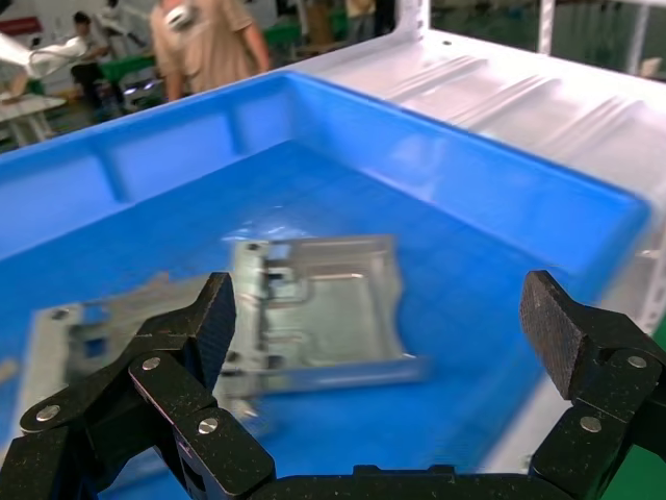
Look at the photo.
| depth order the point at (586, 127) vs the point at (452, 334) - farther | the point at (586, 127) |
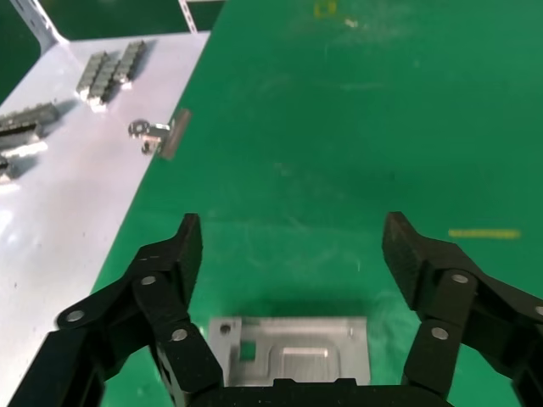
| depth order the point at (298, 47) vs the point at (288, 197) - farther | the point at (298, 47) |
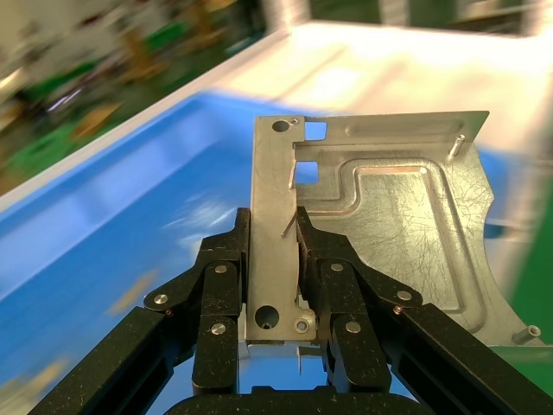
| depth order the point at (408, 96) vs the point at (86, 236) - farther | the point at (408, 96) |
